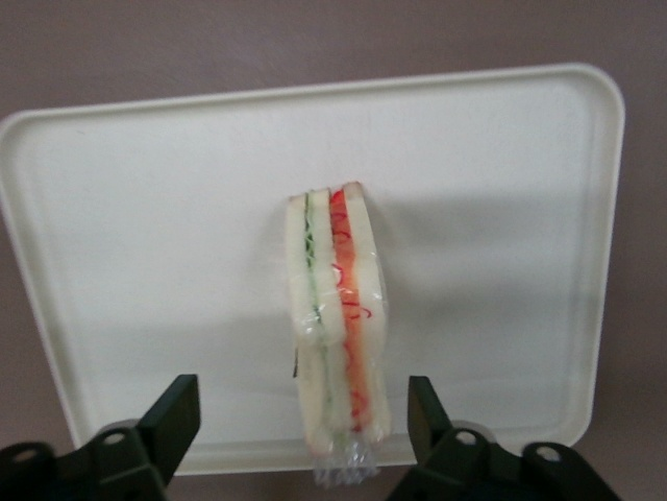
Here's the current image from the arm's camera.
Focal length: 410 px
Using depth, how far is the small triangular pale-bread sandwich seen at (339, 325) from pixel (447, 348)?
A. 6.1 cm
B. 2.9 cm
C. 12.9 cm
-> C. 12.9 cm
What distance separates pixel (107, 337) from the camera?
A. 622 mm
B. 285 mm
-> B. 285 mm
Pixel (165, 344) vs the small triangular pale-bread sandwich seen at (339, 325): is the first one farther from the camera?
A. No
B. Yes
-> B. Yes
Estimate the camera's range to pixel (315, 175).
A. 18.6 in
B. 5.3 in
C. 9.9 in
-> C. 9.9 in
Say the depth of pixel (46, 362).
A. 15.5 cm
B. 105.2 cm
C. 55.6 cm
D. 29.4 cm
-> D. 29.4 cm
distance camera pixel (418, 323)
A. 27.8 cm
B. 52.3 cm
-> A. 27.8 cm
